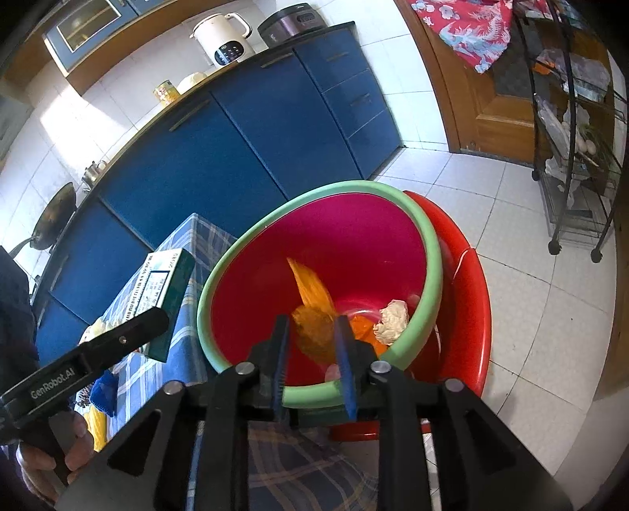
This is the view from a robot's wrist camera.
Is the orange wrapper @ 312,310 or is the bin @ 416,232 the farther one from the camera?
The bin.
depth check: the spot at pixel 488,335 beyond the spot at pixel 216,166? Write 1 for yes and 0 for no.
0
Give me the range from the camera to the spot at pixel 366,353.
Around 87 millimetres.
